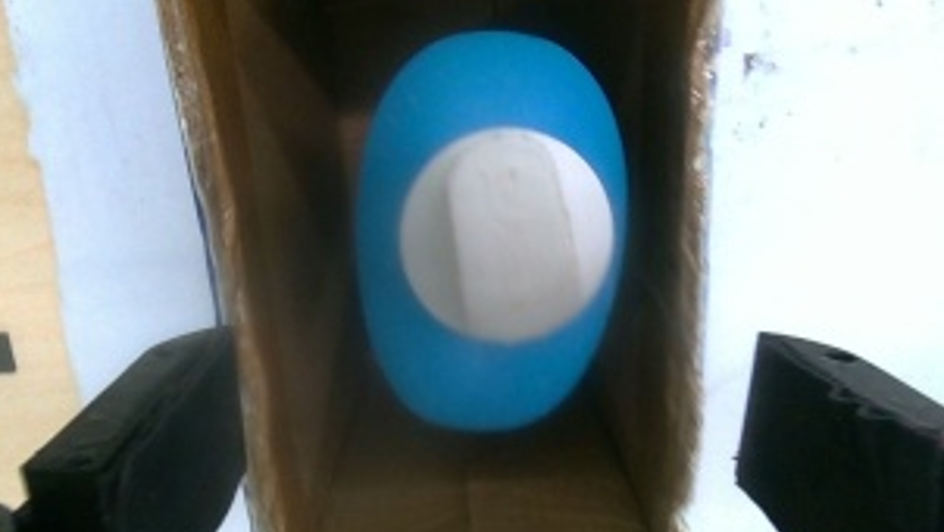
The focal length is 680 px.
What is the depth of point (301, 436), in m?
0.169
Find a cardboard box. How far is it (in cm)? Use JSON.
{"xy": [392, 502], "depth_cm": 18.2}
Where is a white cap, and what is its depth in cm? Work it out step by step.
Pixel: (507, 236)
Edge pixels: (401, 236), (611, 236)
Apparent size = 611 - 401 = 210 px
True size ~ 3.1 cm
Distance = focal length * true size / apparent size = 680 * 3.1 / 210 = 10.0 cm
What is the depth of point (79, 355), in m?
0.316
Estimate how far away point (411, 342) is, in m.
0.131
